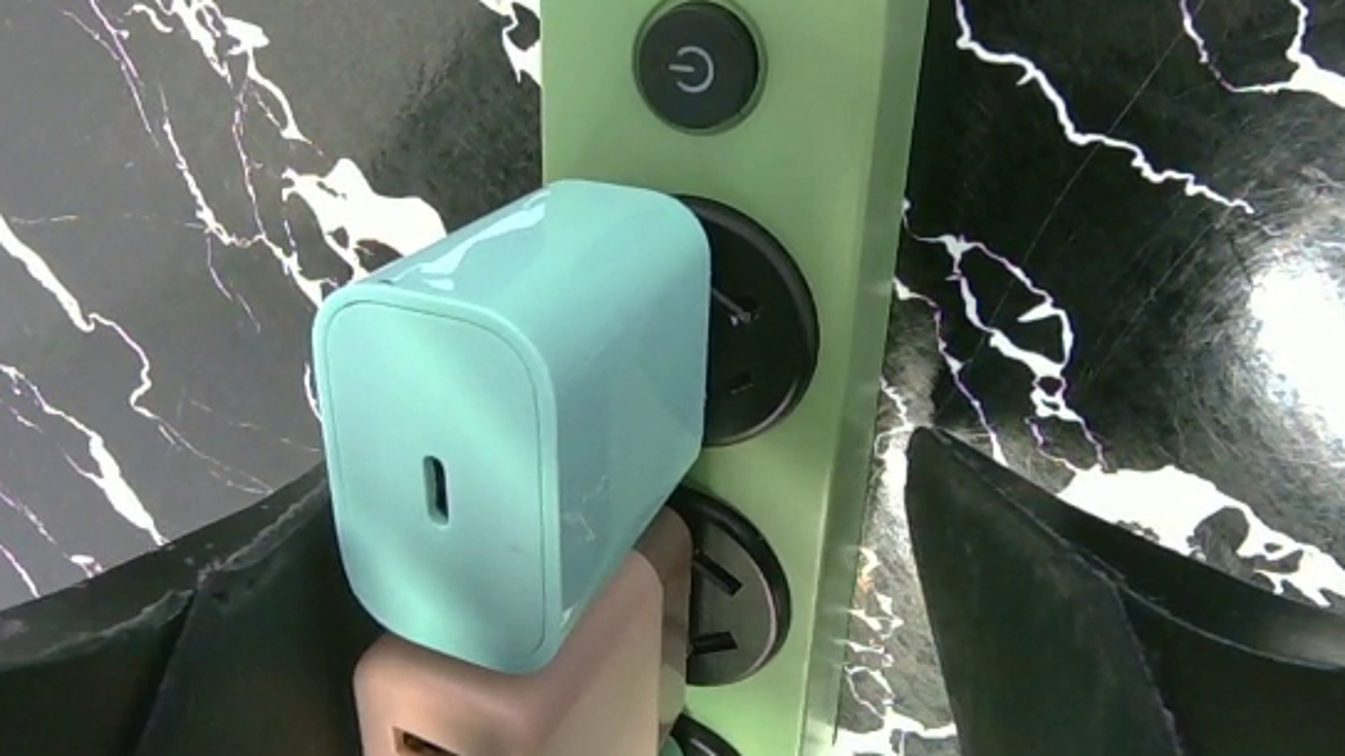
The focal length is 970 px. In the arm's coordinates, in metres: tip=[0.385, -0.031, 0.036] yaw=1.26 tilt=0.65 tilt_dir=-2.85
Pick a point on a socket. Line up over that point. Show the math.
Socket: at (739, 578)
Going straight down, the gripper lands at: (657, 454)
Gap right in the image ≈ 0.015 m
Gap up in the image ≈ -0.016 m
Image right, in the arm's axes = (cos(yaw), sin(yaw)) = (cos(1.26), sin(1.26)) = (0.306, 0.952)
Image up, in the arm's axes = (-sin(yaw), cos(yaw)) = (-0.952, 0.306)
Move = gap right × image right + gap up × image up = 0.015 × (0.306, 0.952) + (-0.016) × (-0.952, 0.306) = (0.020, 0.009) m
New position = tip + move = (0.385, -0.031) + (0.020, 0.009) = (0.405, -0.022) m
Length of the move = √(0.020² + 0.009²) = 0.022 m
Lined up to begin with (within 0.02 m)? 0.022 ≥ 0.02, so no
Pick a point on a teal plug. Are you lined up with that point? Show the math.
Teal plug: at (513, 373)
Going straight down, the gripper lands at: (657, 454)
Gap right in the image ≈ 0.009 m (measured in the arm's xy plane; from this camera angle, the point appears left of the landing spot)
Gap up in the image ≈ 0.034 m
Image right, in the arm's axes = (cos(yaw), sin(yaw)) = (cos(1.26), sin(1.26)) = (0.306, 0.952)
Image up, in the arm's axes = (-sin(yaw), cos(yaw)) = (-0.952, 0.306)
Move = gap right × image right + gap up × image up = 0.009 × (0.306, 0.952) + 0.034 × (-0.952, 0.306) = (-0.030, 0.019) m
New position = tip + move = (0.385, -0.031) + (-0.030, 0.019) = (0.355, -0.012) m
Length of the move = √((-0.030)² + 0.019²) = 0.036 m
Lined up (within 0.02 m)? 0.036 ≥ 0.02, so no
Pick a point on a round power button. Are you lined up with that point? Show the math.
Round power button: at (699, 68)
Going straight down, the gripper lands at: (657, 454)
Gap right in the image ≈ 0.010 m
Gap up in the image ≈ 0.058 m
Image right, in the arm's axes = (cos(yaw), sin(yaw)) = (cos(1.26), sin(1.26)) = (0.306, 0.952)
Image up, in the arm's axes = (-sin(yaw), cos(yaw)) = (-0.952, 0.306)
Move = gap right × image right + gap up × image up = 0.010 × (0.306, 0.952) + 0.058 × (-0.952, 0.306) = (-0.052, 0.027) m
New position = tip + move = (0.385, -0.031) + (-0.052, 0.027) = (0.333, -0.004) m
Length of the move = √((-0.052)² + 0.027²) = 0.059 m
Lined up (within 0.02 m)? 0.059 ≥ 0.02, so no
